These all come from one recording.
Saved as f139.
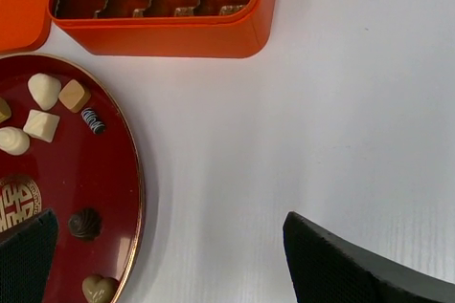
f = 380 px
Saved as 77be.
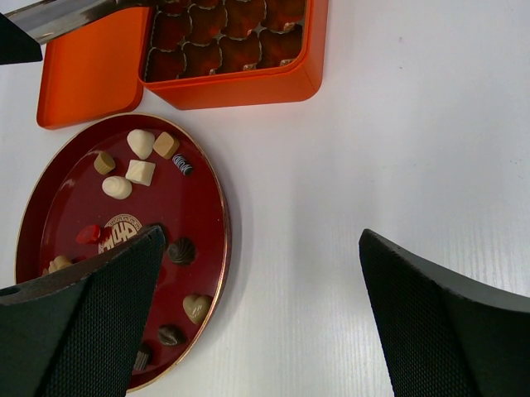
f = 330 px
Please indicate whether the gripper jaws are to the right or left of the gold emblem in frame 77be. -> Right.
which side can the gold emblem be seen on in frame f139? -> Left.
